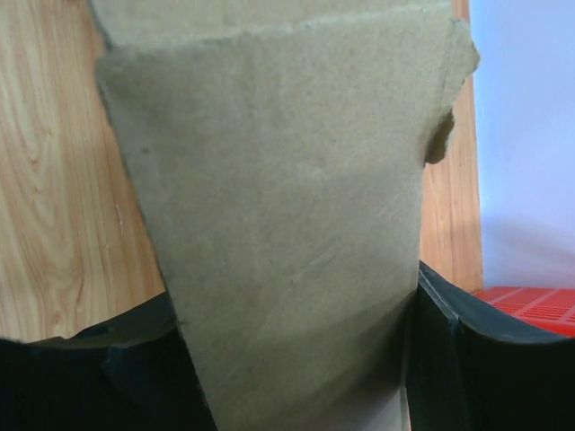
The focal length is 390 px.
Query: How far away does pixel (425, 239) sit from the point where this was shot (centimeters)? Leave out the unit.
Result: 51.6
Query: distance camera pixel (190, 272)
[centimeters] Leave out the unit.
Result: 6.5
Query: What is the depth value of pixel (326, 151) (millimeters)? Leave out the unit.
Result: 68
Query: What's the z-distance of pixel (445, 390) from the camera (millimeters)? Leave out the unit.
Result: 77
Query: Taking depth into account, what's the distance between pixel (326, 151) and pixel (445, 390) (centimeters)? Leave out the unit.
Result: 5.4
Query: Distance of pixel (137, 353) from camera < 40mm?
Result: No
